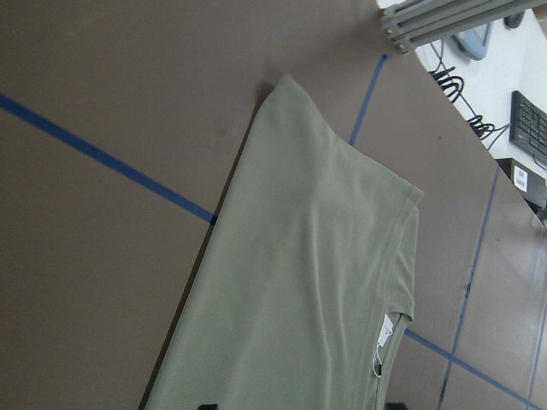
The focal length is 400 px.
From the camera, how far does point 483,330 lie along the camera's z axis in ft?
2.539

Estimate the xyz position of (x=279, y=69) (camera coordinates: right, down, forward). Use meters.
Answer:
(0.006, -0.159, 0.458)

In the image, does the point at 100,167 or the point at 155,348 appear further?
the point at 155,348

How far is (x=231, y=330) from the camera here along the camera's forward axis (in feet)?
1.369

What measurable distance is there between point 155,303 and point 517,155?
1.136 metres

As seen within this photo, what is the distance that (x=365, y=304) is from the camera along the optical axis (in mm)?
549

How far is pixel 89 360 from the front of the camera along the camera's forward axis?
1.083 ft

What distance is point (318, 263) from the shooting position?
1.626ft

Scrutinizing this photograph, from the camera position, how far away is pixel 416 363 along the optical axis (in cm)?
63.3

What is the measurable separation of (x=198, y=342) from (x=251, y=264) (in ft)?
0.315

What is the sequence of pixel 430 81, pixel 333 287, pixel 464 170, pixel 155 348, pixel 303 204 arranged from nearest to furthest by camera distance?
pixel 155 348 < pixel 303 204 < pixel 333 287 < pixel 430 81 < pixel 464 170

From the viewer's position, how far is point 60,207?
1.044 feet

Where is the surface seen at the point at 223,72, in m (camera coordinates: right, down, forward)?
(-0.052, -0.140, 0.412)

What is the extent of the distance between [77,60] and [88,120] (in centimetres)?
5.0

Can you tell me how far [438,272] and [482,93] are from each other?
573mm

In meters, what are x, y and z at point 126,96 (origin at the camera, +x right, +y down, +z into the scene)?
(-0.130, -0.099, 0.352)

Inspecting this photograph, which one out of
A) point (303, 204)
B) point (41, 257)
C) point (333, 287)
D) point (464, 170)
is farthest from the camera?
point (464, 170)

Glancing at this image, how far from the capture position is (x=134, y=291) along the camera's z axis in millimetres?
355

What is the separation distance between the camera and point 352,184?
0.537m

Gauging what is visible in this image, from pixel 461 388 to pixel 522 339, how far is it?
0.922 ft

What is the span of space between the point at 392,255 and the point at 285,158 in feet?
0.798

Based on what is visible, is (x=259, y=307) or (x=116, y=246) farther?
(x=259, y=307)

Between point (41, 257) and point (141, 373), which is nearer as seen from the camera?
point (41, 257)
